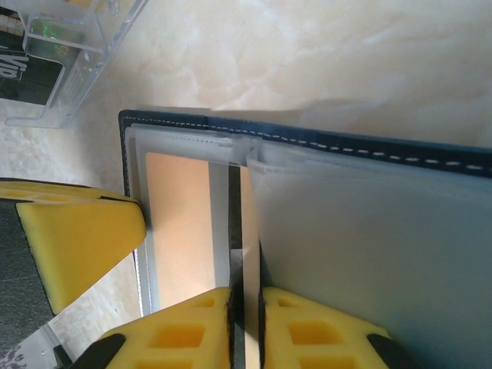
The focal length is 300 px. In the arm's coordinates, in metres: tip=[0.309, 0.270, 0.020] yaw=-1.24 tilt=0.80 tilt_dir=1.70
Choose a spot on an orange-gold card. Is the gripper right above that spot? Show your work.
Orange-gold card: at (181, 223)
Going straight down, the gripper lands at: (248, 302)
Offset right in the image ~ -0.035 m
Offset up in the image ~ 0.015 m
Image right, in the arm's axes = (cos(yaw), sin(yaw)) = (cos(-1.24), sin(-1.24)) = (0.325, -0.946)
Image up, in the arm's axes = (-sin(yaw), cos(yaw)) = (0.946, 0.325)
Move = offset right * image right + offset up * image up = -0.035 * (0.325, -0.946) + 0.015 * (0.946, 0.325) = (0.003, 0.038) m
Goal = tip + move = (0.309, 0.270) + (0.003, 0.038) = (0.312, 0.308) m
Distance to move = sqrt(0.003**2 + 0.038**2) = 0.038 m
Lined up (within 0.02 m)? 0.038 >= 0.02, so no
